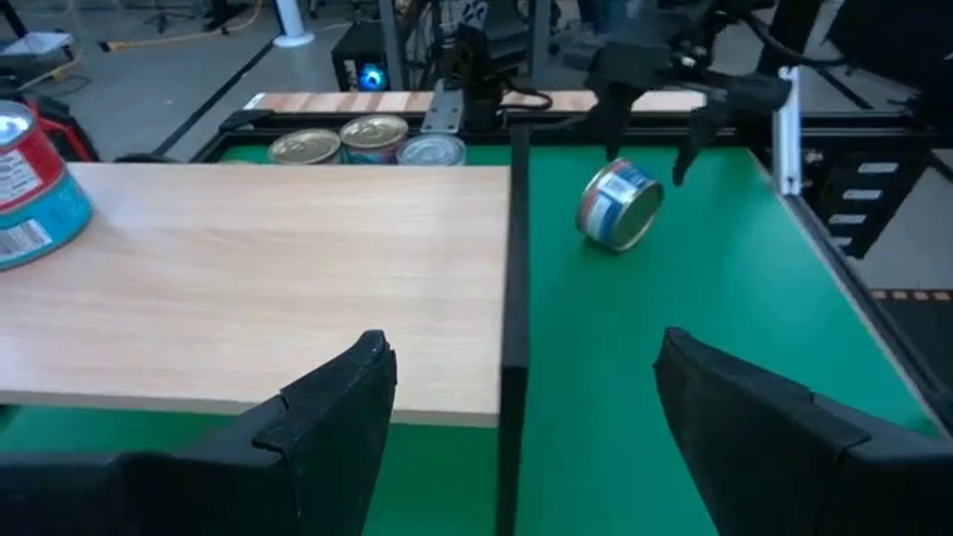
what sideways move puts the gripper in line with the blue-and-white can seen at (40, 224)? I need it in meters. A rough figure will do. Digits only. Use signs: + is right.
-0.26
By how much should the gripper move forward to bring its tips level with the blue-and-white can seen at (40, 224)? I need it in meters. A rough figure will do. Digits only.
0.16
